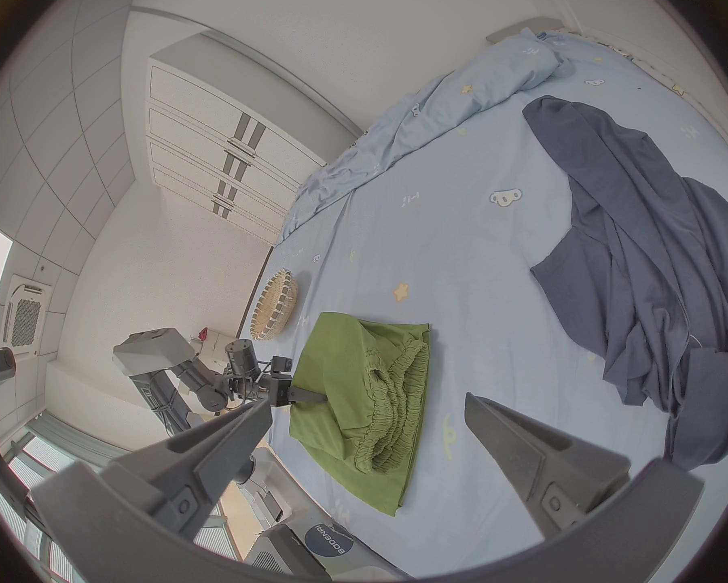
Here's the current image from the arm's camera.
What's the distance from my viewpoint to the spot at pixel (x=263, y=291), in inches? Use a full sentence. Along the camera's viewing axis, the spot at pixel (x=263, y=291) is 31.8 in out.
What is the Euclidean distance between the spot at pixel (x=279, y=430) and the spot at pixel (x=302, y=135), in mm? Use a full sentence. The actual distance between the spot at pixel (x=279, y=430) and the spot at pixel (x=302, y=135) is close to 1572 mm.
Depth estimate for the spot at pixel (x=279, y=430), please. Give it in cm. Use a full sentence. Seen from the camera, the spot at pixel (x=279, y=430) lies at a depth of 46.0 cm.
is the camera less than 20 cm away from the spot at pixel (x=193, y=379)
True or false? False.
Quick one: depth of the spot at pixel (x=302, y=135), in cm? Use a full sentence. The estimated depth of the spot at pixel (x=302, y=135) from the camera is 117.0 cm.
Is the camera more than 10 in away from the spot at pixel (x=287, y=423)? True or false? True.
